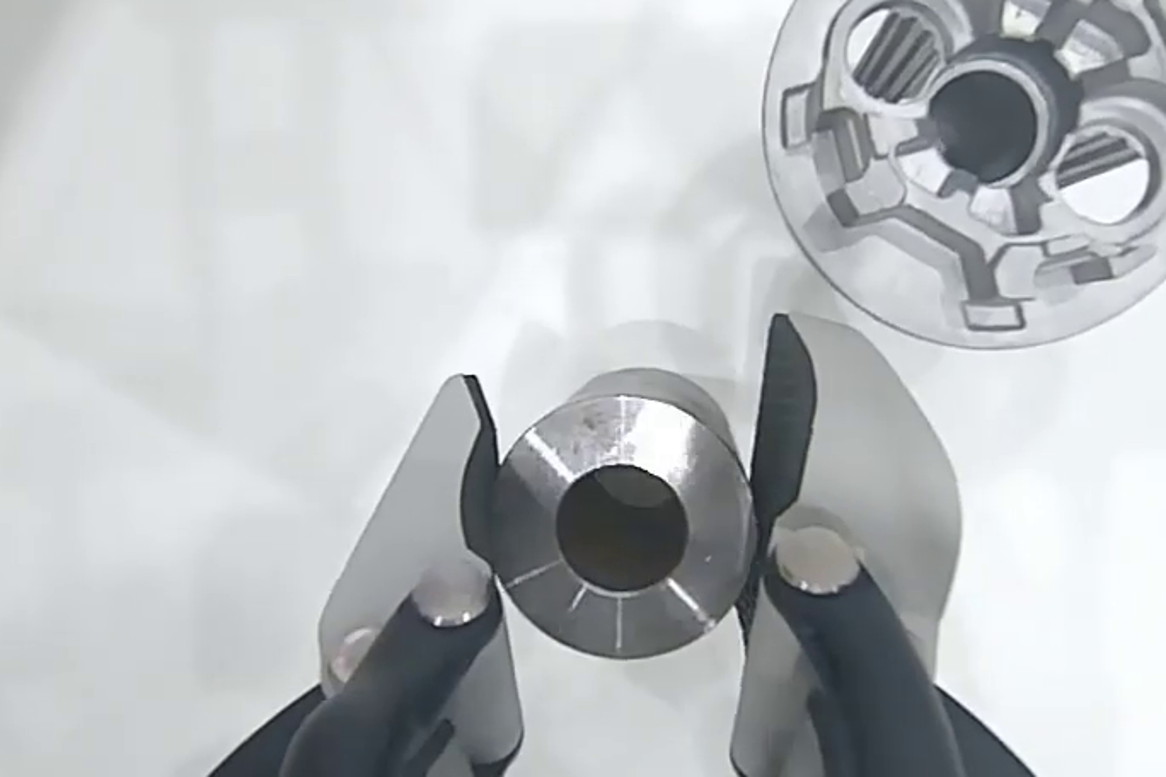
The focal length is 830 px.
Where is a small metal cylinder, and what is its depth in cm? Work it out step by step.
Pixel: (624, 534)
Endpoints: (495, 512), (750, 512)
Size in pixels = 750 − 495 = 255 px
Physical size ≈ 3.3 cm
Depth = focal length × physical size ÷ size in pixels = 830 × 3.3 ÷ 255 = 10.7 cm
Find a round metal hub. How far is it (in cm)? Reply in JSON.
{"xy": [998, 109], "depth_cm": 9.8}
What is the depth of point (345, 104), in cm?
16.2
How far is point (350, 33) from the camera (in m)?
0.160
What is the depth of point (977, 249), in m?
0.101
